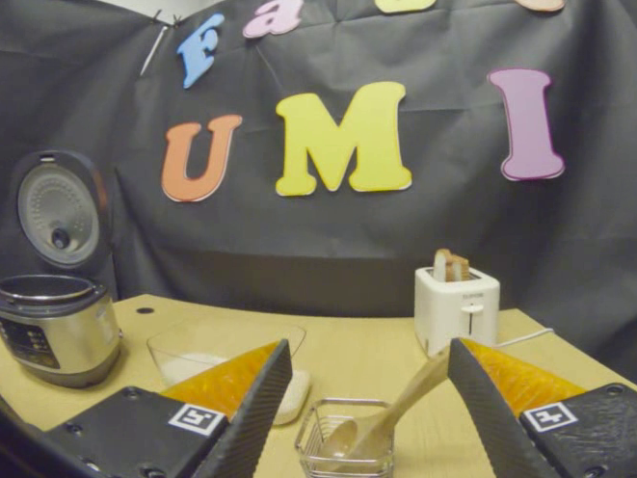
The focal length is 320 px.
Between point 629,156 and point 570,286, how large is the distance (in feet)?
1.275

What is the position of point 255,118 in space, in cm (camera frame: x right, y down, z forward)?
(-18.4, -37.9, 81.7)

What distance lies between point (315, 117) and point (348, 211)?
29.0 cm

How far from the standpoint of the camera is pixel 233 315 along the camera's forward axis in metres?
0.808

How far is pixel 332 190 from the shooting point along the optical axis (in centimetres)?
74.4

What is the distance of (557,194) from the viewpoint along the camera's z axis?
1.793ft

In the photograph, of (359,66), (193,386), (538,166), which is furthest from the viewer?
(359,66)

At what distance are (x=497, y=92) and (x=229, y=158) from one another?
726 mm

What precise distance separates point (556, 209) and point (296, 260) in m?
0.634

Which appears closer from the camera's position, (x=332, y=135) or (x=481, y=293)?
(x=481, y=293)

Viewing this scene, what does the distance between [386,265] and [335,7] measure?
862 millimetres

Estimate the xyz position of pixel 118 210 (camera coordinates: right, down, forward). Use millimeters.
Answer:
(-787, -114, 1046)

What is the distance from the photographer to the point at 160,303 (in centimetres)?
87.0

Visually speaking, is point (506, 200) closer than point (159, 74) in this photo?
Yes

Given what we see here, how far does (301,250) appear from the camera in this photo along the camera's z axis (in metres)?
0.780

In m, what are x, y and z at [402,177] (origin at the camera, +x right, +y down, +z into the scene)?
(0.187, -0.158, 0.683)

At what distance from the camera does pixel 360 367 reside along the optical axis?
1.618 ft

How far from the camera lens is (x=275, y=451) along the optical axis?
0.271 m

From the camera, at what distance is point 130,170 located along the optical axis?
3.360 ft

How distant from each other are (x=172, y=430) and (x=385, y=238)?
26.49 inches

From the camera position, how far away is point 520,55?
1.728ft

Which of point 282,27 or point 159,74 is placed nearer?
point 282,27

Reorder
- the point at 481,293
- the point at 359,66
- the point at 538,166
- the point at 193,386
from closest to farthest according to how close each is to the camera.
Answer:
the point at 193,386 < the point at 481,293 < the point at 538,166 < the point at 359,66
